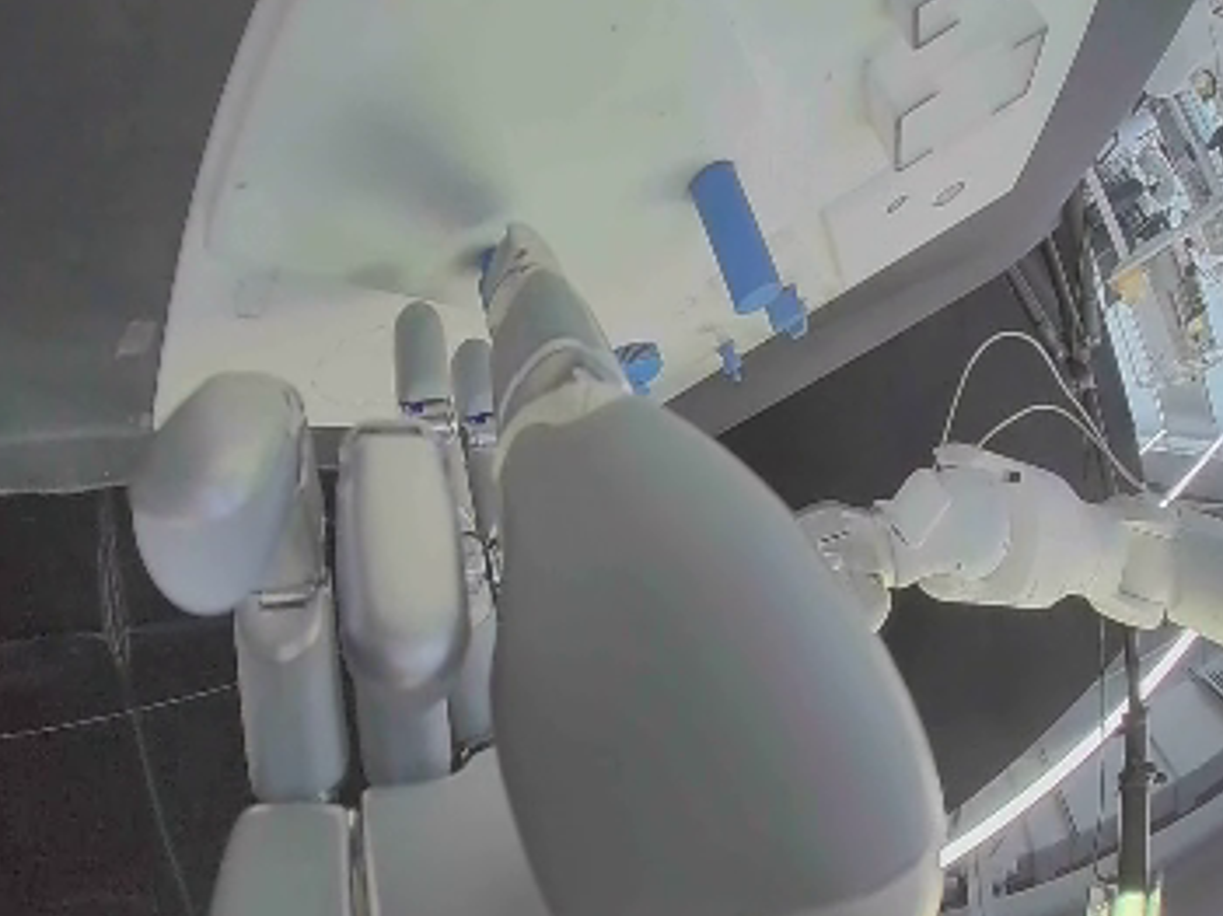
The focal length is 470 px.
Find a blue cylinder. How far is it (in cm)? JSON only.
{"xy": [735, 239], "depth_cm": 13.5}
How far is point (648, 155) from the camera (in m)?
0.139
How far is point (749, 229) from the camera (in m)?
0.134
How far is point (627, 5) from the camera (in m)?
0.089
